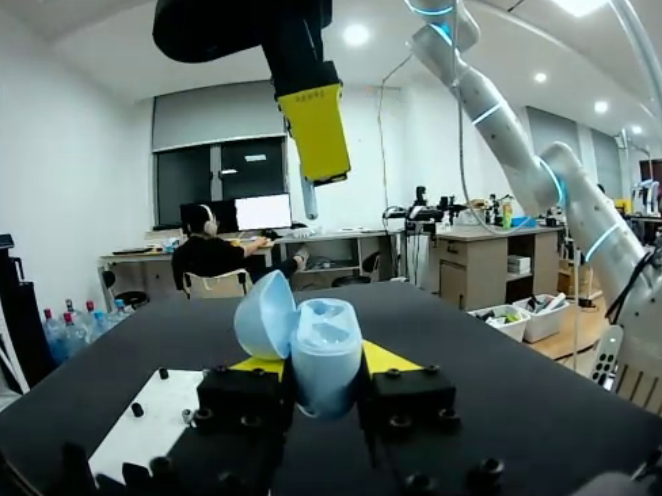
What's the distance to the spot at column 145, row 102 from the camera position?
About 2.57 m.
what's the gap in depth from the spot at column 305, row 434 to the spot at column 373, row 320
About 0.27 m.
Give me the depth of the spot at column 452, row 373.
About 0.29 m.
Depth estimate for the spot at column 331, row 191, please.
About 2.91 m.
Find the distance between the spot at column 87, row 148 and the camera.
About 1.78 m.
